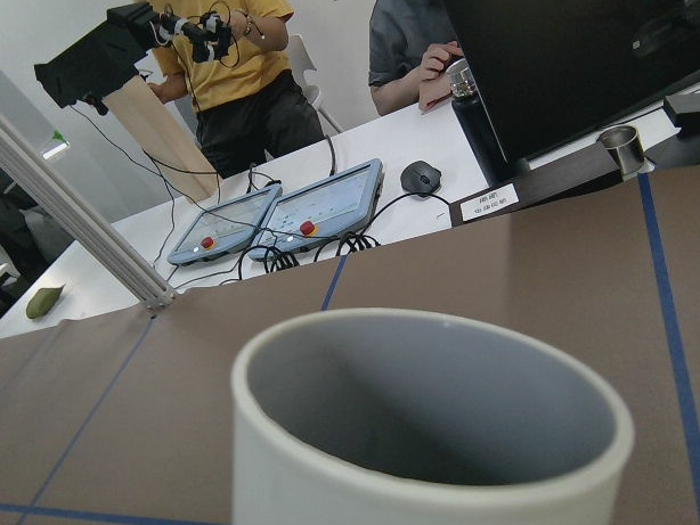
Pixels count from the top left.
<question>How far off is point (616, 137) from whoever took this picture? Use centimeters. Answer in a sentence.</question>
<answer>Measured from the camera, point (616, 137) is 75.1 centimeters away.</answer>
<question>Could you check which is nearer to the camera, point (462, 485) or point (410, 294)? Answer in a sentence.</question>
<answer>Looking at point (462, 485) and point (410, 294), what sits nearer the lens is point (462, 485).</answer>
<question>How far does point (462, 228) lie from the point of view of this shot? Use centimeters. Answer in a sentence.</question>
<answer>Seen from the camera, point (462, 228) lies at a depth of 68.6 centimeters.</answer>
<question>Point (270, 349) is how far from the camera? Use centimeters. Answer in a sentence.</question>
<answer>From the viewpoint of this photo, point (270, 349) is 13.2 centimeters away.</answer>
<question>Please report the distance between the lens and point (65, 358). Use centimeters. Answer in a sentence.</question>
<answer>The depth of point (65, 358) is 103.7 centimeters.</answer>
